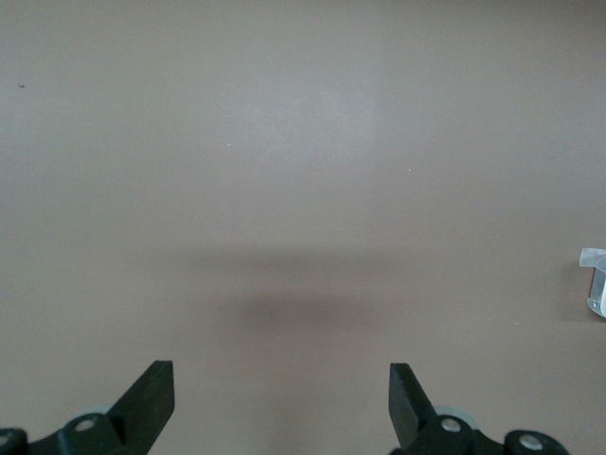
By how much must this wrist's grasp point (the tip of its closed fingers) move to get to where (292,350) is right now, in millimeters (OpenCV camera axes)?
(-12, 130, 431)

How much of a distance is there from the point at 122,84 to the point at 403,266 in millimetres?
492

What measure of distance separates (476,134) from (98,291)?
0.627 metres

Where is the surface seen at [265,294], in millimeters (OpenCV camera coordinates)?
(-63, 98, 578)

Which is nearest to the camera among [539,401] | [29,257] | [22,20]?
[22,20]

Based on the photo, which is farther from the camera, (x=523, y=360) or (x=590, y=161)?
(x=523, y=360)

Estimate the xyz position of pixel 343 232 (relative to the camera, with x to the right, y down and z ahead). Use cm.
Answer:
(5.7, 0.2, 56.0)

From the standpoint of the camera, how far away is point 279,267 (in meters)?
0.570

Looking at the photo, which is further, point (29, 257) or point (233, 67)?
point (29, 257)

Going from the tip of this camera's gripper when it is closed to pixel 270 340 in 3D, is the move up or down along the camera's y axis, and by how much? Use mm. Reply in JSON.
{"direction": "down", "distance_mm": 114}

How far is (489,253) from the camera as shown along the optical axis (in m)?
0.567

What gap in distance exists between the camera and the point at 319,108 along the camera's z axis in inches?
20.74

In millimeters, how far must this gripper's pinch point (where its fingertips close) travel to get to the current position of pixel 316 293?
415

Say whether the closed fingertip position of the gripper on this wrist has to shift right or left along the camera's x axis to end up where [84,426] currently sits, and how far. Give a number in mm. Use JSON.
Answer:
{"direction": "left", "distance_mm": 53}

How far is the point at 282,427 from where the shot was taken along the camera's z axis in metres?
0.622

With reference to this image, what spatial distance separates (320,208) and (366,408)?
0.347 meters

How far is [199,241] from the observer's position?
0.561 metres

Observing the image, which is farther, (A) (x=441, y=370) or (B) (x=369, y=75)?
(A) (x=441, y=370)

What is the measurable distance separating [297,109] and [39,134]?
37.8cm

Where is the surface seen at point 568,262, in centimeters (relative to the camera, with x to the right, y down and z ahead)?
(41.1, 4.8, 56.9)

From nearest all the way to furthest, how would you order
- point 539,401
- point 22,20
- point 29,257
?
point 22,20, point 29,257, point 539,401

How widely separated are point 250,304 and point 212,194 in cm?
18.1

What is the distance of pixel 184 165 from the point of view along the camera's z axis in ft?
1.771

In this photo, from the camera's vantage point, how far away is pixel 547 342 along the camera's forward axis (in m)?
0.594

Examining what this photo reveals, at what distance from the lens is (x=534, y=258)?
1.865 ft

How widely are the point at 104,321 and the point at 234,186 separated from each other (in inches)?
12.05

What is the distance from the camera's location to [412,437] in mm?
116
